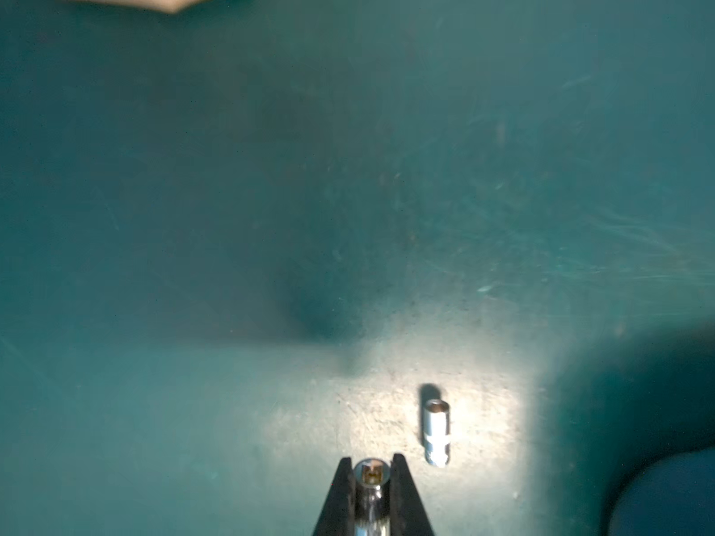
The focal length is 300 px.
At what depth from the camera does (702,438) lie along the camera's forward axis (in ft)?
0.47

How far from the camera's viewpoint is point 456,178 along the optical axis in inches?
4.74

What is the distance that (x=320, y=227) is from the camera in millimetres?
122

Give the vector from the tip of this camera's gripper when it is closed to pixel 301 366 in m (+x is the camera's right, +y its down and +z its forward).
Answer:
(-0.029, -0.013, 0.038)

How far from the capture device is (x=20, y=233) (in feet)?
0.39

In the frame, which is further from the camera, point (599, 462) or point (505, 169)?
point (599, 462)

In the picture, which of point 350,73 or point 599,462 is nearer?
point 350,73

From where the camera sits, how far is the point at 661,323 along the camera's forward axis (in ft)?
0.43

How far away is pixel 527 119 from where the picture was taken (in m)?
0.12

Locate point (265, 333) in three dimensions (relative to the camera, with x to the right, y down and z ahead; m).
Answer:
(-0.038, 0.026, 0.128)

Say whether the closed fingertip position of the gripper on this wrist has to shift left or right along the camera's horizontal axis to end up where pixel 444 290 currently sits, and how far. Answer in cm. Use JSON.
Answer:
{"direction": "right", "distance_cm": 3.3}

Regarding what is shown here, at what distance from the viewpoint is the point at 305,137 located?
11.7 centimetres

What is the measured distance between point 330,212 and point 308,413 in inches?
3.29

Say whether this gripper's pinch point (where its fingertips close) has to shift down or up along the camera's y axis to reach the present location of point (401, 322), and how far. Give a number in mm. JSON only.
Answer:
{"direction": "up", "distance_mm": 31}

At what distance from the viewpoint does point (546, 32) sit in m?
0.11

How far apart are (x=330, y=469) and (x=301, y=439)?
0.02m

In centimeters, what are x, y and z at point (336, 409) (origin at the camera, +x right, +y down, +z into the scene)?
(-0.9, 6.0, 13.4)

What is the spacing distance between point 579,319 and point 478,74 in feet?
0.35

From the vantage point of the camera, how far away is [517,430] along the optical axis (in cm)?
13.9

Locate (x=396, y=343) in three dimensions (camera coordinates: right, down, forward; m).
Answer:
(0.017, 0.031, 0.130)

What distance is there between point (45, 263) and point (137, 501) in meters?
0.10

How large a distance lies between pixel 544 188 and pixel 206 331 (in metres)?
0.15

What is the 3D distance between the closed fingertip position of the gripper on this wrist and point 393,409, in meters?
0.04
